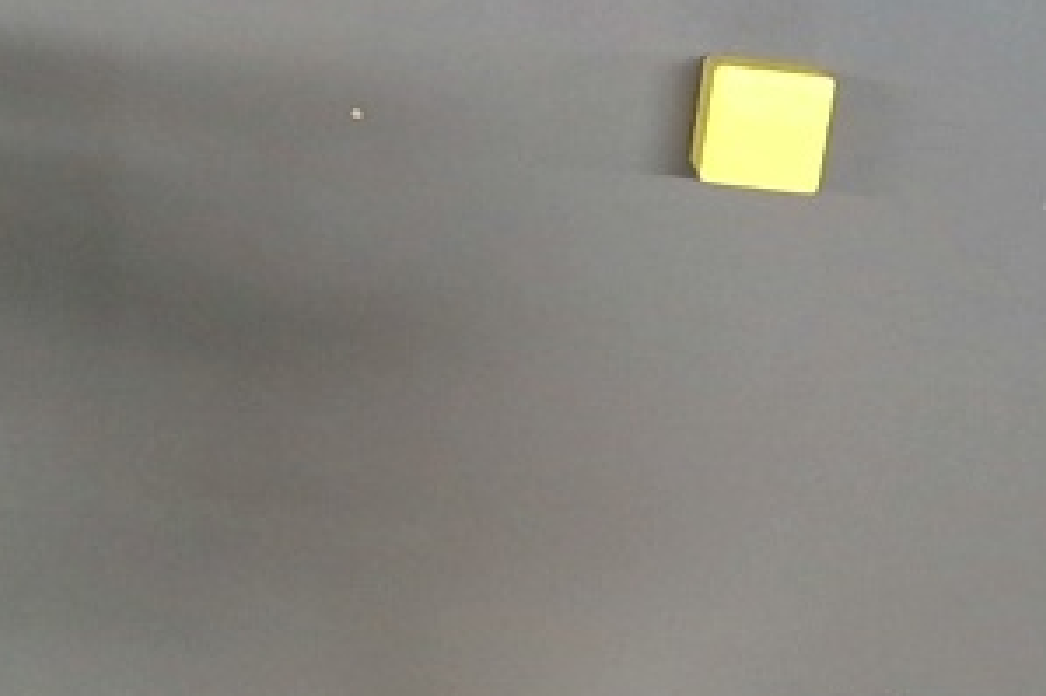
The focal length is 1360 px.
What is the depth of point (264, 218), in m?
0.625
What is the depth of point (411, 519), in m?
0.657
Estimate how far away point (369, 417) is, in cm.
64.6
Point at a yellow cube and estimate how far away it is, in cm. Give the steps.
Pixel: (764, 113)
Edge pixels: (696, 116), (828, 134)
Span in pixels = sqrt((828 - 696)^2 + (134 - 116)^2) = 133 px
Real span: about 5.4 cm
Depth = focal length * real span / span in pixels = 1360 * 5.4 / 133 = 55.2 cm
